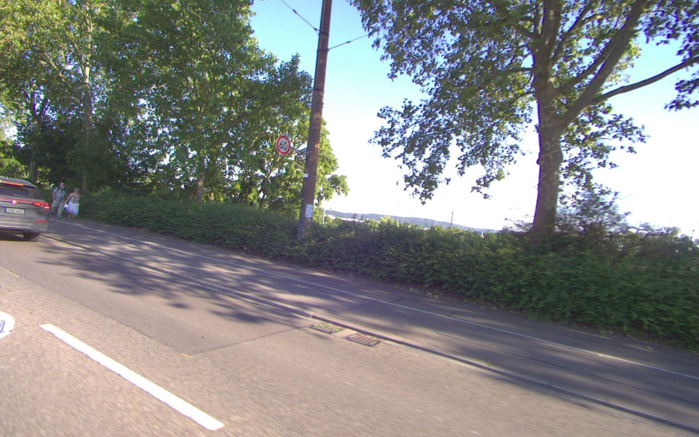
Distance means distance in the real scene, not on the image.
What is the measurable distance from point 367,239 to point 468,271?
10.2ft

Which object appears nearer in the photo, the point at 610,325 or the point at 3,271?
the point at 3,271

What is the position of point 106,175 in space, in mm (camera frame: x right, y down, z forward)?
(-13445, -2783, 19789)

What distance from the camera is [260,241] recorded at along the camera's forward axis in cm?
1240

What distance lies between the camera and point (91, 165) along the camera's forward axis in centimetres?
1961

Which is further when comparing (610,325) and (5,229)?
(5,229)

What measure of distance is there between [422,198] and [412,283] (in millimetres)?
3154

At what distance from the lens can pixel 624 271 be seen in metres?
7.91

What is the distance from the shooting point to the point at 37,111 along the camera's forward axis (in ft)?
90.4

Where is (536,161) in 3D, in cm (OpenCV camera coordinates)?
(507, -175, 985)

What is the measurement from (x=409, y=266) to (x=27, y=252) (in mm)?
9288

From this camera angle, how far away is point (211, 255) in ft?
37.9

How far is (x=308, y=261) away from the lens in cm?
1142

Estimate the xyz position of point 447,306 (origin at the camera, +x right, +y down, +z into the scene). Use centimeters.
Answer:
(220, 171, 818)

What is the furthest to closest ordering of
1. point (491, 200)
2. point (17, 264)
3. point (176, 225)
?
point (176, 225) > point (491, 200) > point (17, 264)

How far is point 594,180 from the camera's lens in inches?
475

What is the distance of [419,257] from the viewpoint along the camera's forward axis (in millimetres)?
9697

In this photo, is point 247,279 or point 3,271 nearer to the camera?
point 3,271

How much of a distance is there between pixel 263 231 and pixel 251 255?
0.97 m

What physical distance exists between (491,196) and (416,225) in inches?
140

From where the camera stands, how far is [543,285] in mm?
7946

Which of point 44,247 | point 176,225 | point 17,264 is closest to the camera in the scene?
point 17,264

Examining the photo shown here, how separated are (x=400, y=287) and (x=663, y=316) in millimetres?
5508
